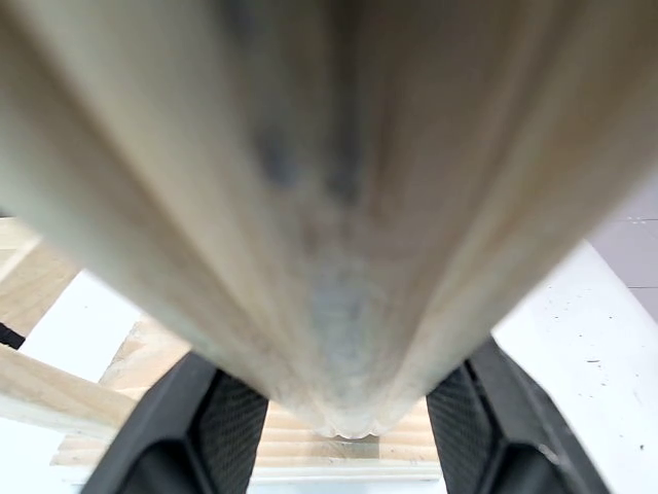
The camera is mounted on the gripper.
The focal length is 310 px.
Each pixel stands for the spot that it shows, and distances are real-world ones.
Measured point to point, the point at (443, 439) and the point at (435, 87) are 0.07 m apart.
The estimated depth of the point at (443, 439) from the camera is 0.07 m.
Measured from the camera, the point at (435, 87) is 0.04 m away.
